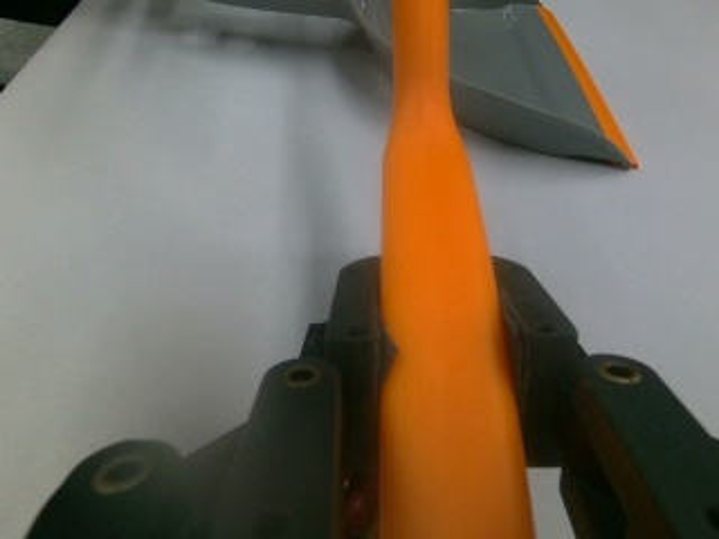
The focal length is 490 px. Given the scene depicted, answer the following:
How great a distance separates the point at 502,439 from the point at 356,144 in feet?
0.59

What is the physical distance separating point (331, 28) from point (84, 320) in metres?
0.23

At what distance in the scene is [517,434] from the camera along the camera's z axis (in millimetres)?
72

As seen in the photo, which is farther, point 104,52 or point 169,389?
point 104,52

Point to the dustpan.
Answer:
(517, 90)

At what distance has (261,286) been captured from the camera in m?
0.17

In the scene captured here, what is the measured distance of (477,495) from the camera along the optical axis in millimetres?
65

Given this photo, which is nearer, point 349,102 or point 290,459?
point 290,459

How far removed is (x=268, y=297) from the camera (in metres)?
0.17

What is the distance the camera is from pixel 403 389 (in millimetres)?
77

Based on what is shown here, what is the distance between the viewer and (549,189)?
221mm

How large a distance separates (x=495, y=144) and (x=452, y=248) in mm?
169

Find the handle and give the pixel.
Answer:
(439, 225)

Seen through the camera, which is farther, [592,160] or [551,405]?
[592,160]

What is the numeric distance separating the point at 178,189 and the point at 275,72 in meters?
0.10

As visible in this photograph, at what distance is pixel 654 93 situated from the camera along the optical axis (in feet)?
0.96

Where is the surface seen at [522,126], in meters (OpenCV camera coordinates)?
(0.078, -0.068, 0.228)

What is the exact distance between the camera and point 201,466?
2.53 inches

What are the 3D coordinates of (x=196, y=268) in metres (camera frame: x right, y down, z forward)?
(-0.057, 0.000, 0.175)
